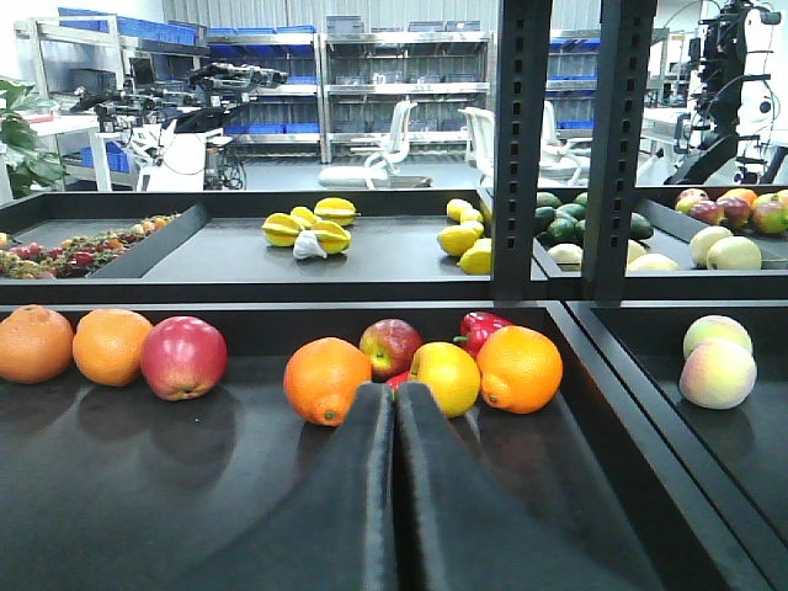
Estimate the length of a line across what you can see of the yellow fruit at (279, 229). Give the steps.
Real size ≈ 7.1 cm
Edges: (272, 242), (289, 215)
Size in pixels = sqrt((289 - 272)^2 + (242 - 215)^2) = 32 px
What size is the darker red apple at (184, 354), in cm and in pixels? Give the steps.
Real size ≈ 9.4 cm
Edges: (184, 317), (184, 399)
Size in pixels = 399 - 317 = 82 px
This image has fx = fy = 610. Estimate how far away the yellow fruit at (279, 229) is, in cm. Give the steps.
Distance = focal length * real size / size in pixels = 610 * 7.1 / 32 = 135.3 cm
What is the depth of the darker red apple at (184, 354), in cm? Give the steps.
Distance = focal length * real size / size in pixels = 610 * 9.4 / 82 = 69.9 cm
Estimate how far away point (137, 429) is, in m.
0.663
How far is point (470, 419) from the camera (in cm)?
67.0
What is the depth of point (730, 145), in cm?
232.5
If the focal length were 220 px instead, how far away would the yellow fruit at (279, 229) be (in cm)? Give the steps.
Distance = focal length * real size / size in pixels = 220 * 7.1 / 32 = 48.8 cm
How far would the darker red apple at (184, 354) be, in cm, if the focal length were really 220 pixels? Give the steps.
Distance = focal length * real size / size in pixels = 220 * 9.4 / 82 = 25.2 cm
